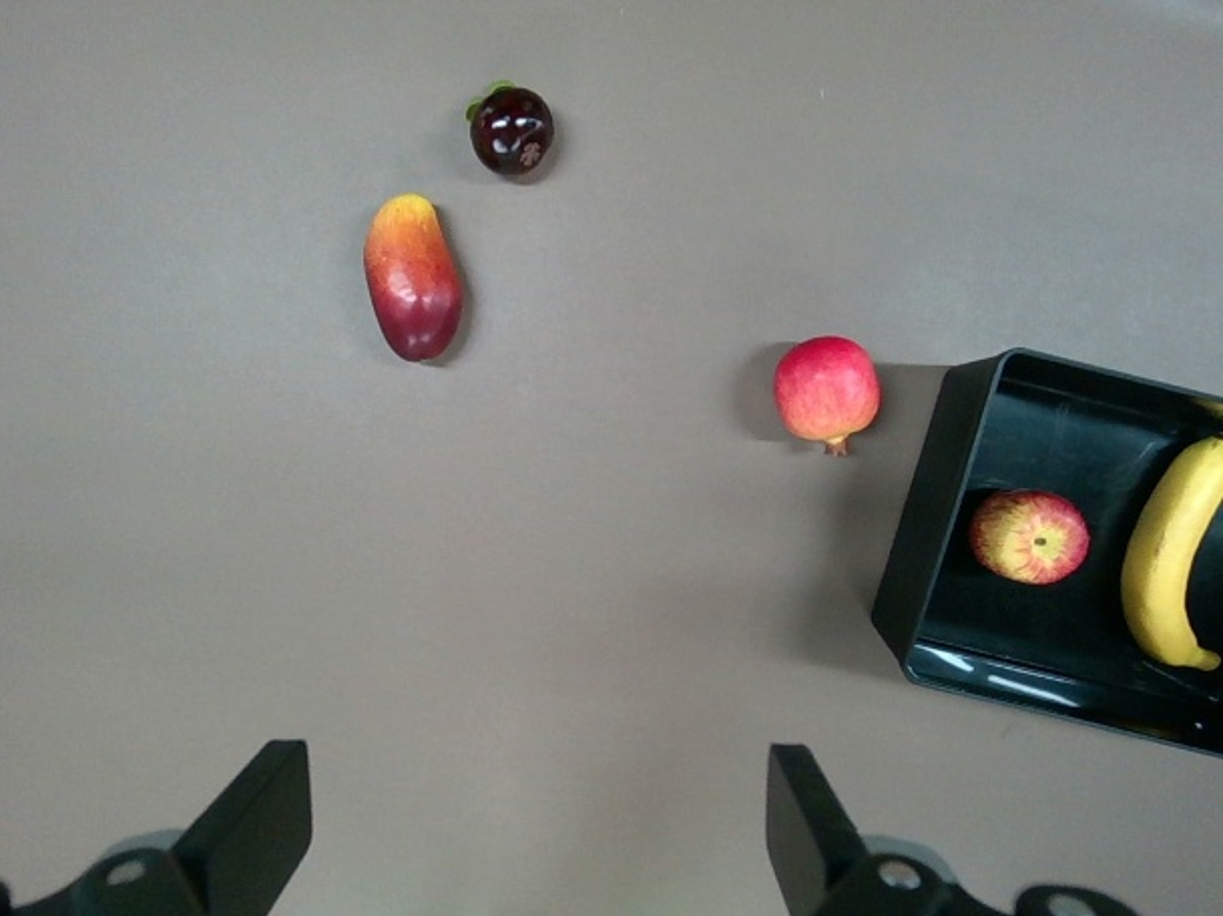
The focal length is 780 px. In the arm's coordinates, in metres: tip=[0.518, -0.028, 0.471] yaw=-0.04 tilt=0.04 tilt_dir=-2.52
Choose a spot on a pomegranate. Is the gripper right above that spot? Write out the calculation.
Pomegranate: at (824, 382)
Going straight down, the gripper lands at: (591, 502)
Offset right in the image ≈ 0.168 m
Offset up in the image ≈ 0.093 m
Image right, in the arm's axes = (cos(yaw), sin(yaw)) = (cos(-0.04), sin(-0.04)) = (0.999, -0.040)
Image up, in the arm's axes = (-sin(yaw), cos(yaw)) = (0.040, 0.999)
Move = offset right × image right + offset up × image up = 0.168 × (0.999, -0.040) + 0.093 × (0.040, 0.999) = (0.172, 0.086) m
New position = tip + move = (0.518, -0.028) + (0.172, 0.086) = (0.690, 0.058) m
Distance to move = √(0.172² + 0.086²) = 0.192 m
Lined up (within 0.02 m)? 0.192 ≥ 0.02, so no
